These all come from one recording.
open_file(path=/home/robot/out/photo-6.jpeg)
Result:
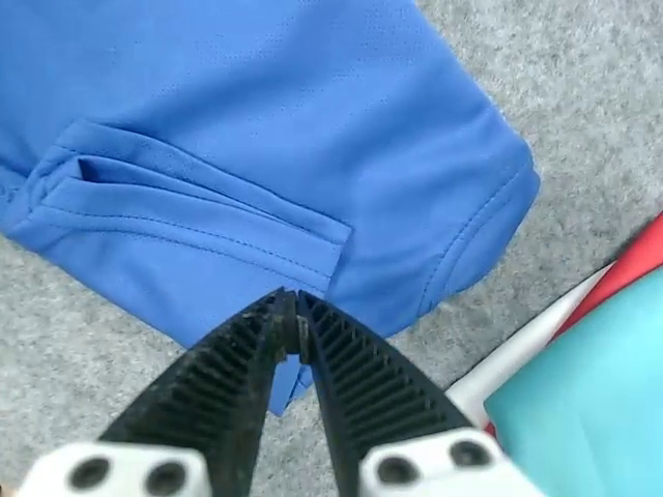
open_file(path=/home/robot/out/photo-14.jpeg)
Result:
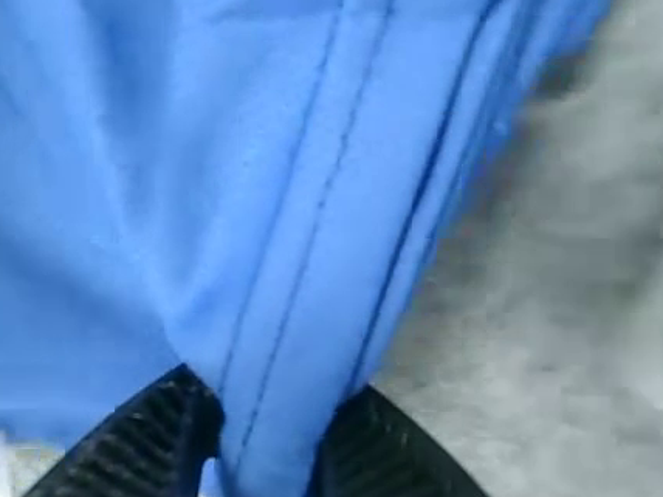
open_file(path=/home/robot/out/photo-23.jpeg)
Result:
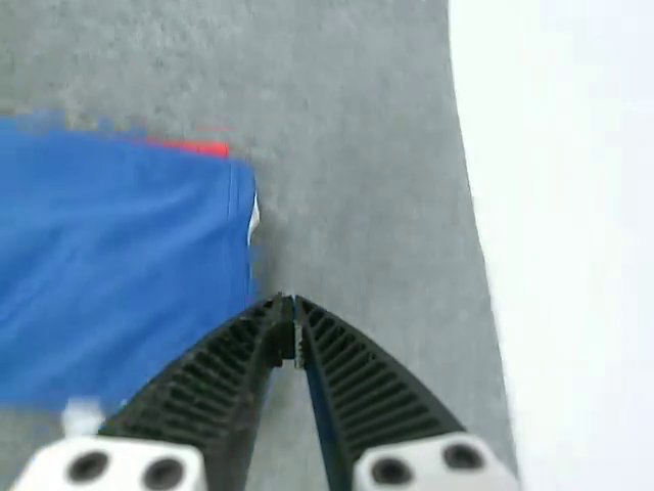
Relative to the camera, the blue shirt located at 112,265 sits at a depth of 24.4 centimetres.
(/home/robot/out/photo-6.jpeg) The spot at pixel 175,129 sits 16.6 centimetres from the camera.
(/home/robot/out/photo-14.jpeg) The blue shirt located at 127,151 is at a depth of 11.6 centimetres.
